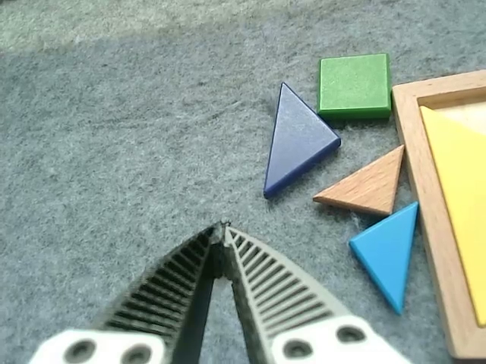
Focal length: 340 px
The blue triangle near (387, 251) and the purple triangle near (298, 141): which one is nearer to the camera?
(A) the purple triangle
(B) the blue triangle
(B)
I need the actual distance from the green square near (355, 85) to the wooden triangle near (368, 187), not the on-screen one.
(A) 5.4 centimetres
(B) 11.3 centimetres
(A)
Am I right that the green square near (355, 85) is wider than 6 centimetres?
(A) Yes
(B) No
(B)
